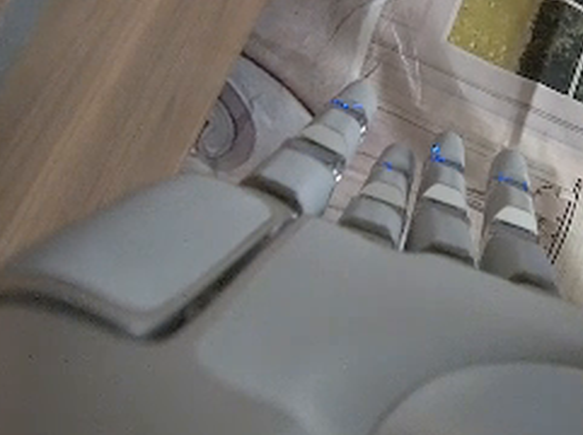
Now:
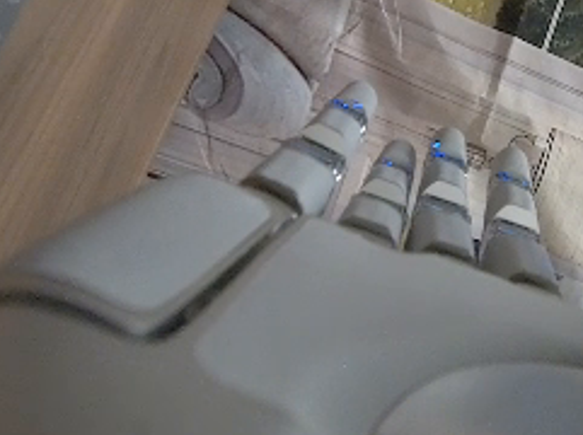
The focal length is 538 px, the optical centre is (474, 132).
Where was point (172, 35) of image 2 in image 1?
[181, 86]
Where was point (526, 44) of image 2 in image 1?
[550, 90]
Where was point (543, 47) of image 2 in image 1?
[568, 93]
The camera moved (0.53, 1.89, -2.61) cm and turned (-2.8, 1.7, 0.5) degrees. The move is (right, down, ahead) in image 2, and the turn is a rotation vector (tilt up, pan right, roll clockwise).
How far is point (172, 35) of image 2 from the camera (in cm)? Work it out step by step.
Same point in image 1: (181, 86)
Lens distortion: small, but non-square pixels can throw off triangulation
Depth ≈ 37.6 cm
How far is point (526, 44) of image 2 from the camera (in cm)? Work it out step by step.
Same point in image 1: (550, 90)
Lens distortion: small, but non-square pixels can throw off triangulation
Depth ≈ 52.2 cm
